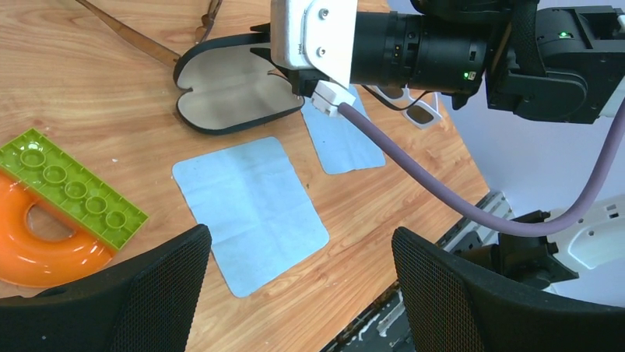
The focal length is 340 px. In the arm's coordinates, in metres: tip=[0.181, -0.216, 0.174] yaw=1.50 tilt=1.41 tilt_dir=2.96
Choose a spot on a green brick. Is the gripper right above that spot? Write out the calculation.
Green brick: at (29, 159)
Going straight down, the gripper lands at: (181, 293)
Gap right in the picture ≈ -0.124 m
Gap up in the picture ≈ 0.064 m
Picture right, in the arm's axes = (cos(yaw), sin(yaw)) = (cos(1.50), sin(1.50)) = (0.071, 0.997)
Picture up, in the arm's axes = (-sin(yaw), cos(yaw)) = (-0.997, 0.071)
Move = gap right * picture right + gap up * picture up = -0.124 * (0.071, 0.997) + 0.064 * (-0.997, 0.071) = (-0.073, -0.119) m
Goal = tip + move = (0.181, -0.216) + (-0.073, -0.119) = (0.108, -0.335) m
Length of the move = sqrt((-0.073)^2 + (-0.119)^2) = 0.140 m
Lined up (within 0.02 m)? 0.140 >= 0.02, so no
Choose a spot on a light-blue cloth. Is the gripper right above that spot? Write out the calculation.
Light-blue cloth: at (238, 182)
Going straight down, the gripper lands at: (181, 293)
Gap right in the picture ≈ 0.035 m
Gap up in the picture ≈ 0.115 m
Picture right, in the arm's axes = (cos(yaw), sin(yaw)) = (cos(1.50), sin(1.50)) = (0.071, 0.997)
Picture up, in the arm's axes = (-sin(yaw), cos(yaw)) = (-0.997, 0.071)
Move = gap right * picture right + gap up * picture up = 0.035 * (0.071, 0.997) + 0.115 * (-0.997, 0.071) = (-0.112, 0.043) m
Goal = tip + move = (0.181, -0.216) + (-0.112, 0.043) = (0.069, -0.173) m
Length of the move = sqrt((-0.112)^2 + 0.043^2) = 0.120 m
Lined up (within 0.02 m)? 0.120 >= 0.02, so no
